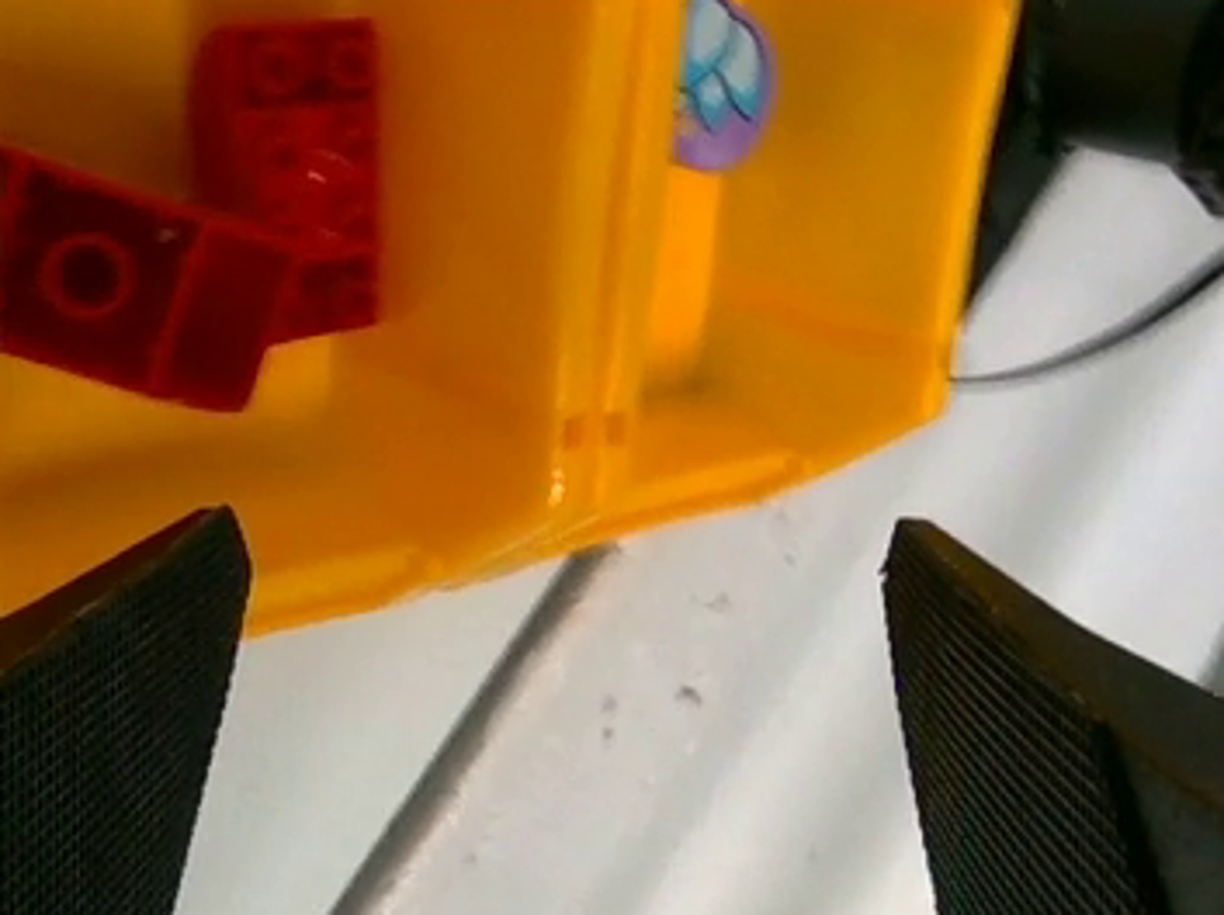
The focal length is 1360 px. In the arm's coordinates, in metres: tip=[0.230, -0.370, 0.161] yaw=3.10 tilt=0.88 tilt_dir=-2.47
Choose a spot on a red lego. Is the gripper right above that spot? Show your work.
Red lego: pixel (136, 292)
Going straight down, the gripper lands at: (154, 313)
Offset right in the image ~ -0.001 m
Offset up in the image ~ 0.003 m
Image right, in the arm's axes = (cos(yaw), sin(yaw)) = (cos(3.10), sin(3.10)) = (-0.999, 0.042)
Image up, in the arm's axes = (-sin(yaw), cos(yaw)) = (-0.042, -0.999)
Move = offset right * image right + offset up * image up = -0.001 * (-0.999, 0.042) + 0.003 * (-0.042, -0.999) = (0.001, -0.003) m
Target = tip + move = (0.230, -0.370) + (0.001, -0.003) = (0.231, -0.373) m
Distance to move = sqrt(0.001**2 + (-0.003)**2) = 0.003 m
Lined up (within 0.02 m)? 0.003 < 0.02, so yes
